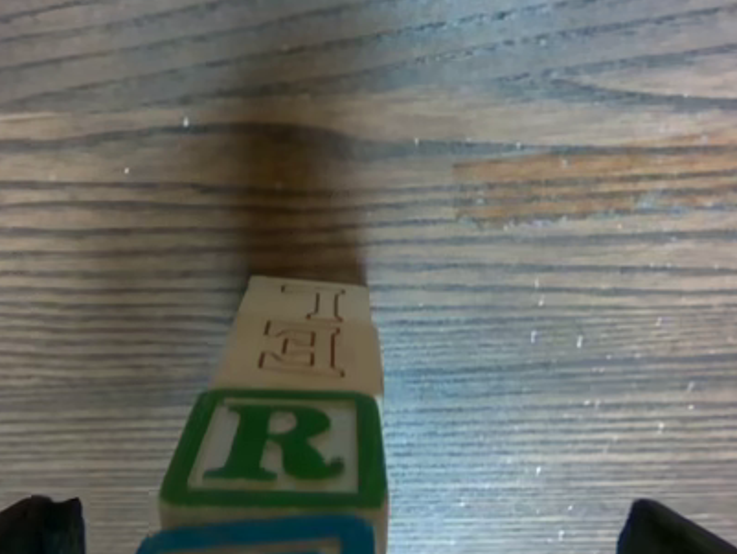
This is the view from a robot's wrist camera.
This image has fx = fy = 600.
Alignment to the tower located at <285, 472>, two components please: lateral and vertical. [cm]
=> Move the gripper 0.5cm left and 1.8cm up.
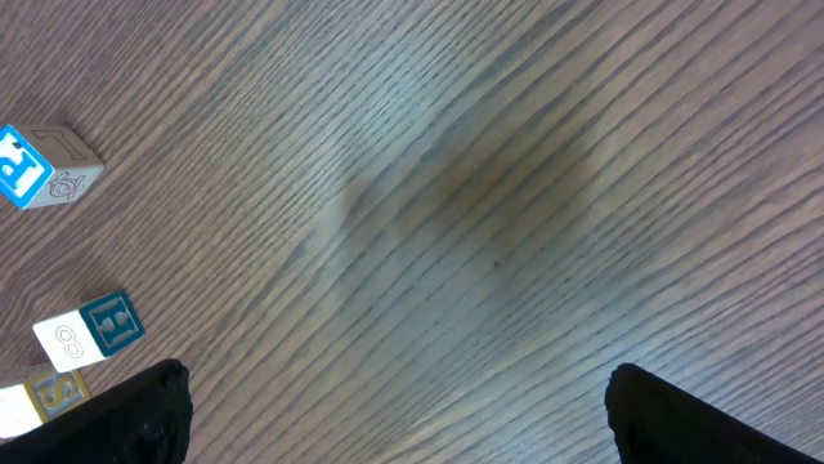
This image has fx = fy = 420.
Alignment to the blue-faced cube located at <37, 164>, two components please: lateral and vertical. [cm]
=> Move the gripper 18.2cm left and 1.6cm up.
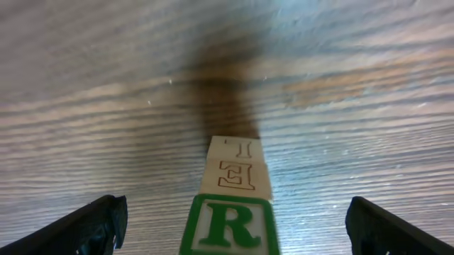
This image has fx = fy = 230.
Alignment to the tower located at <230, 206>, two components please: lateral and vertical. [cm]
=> Move the gripper 0.2cm right and 1.0cm up.
